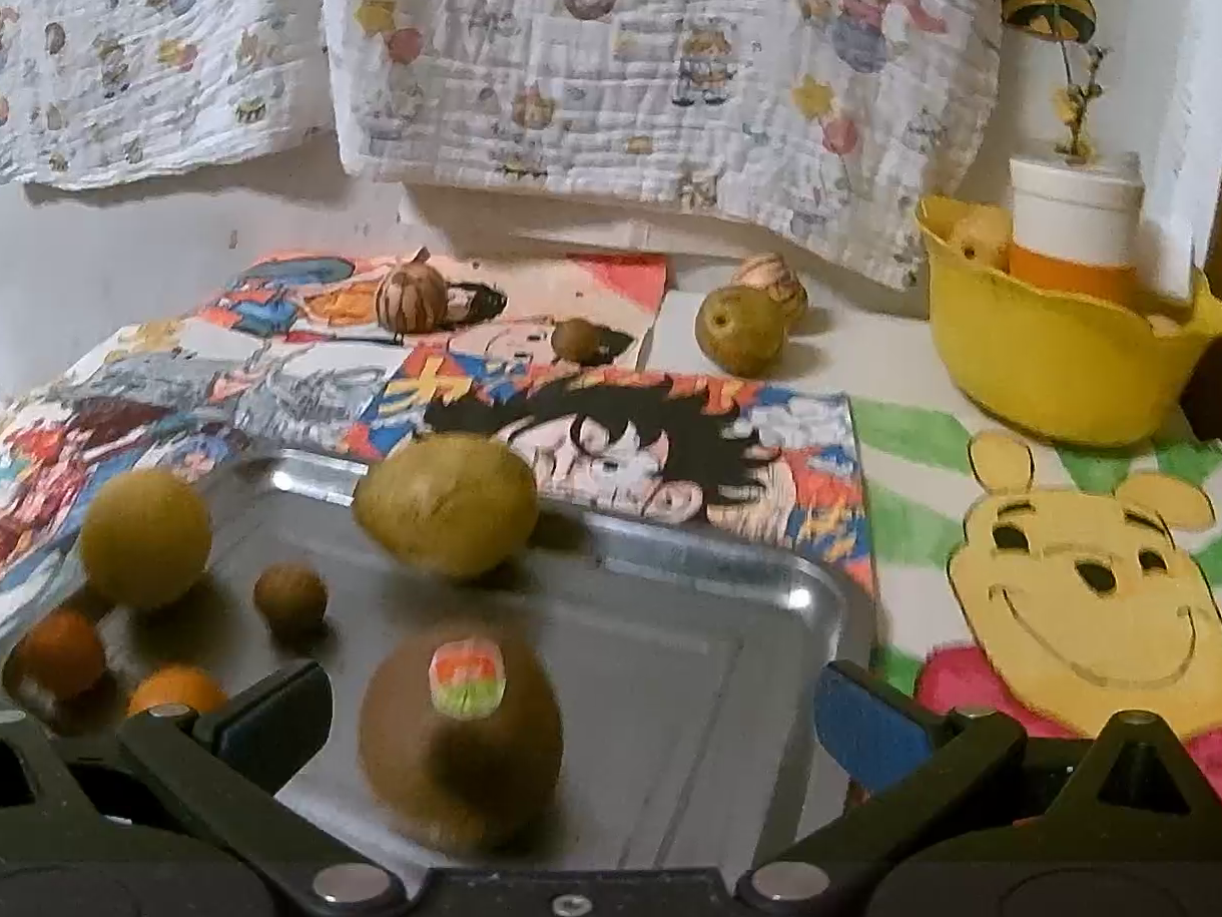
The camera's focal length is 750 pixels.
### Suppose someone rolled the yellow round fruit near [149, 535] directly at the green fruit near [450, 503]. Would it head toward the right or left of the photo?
right

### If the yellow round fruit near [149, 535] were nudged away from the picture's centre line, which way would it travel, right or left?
left

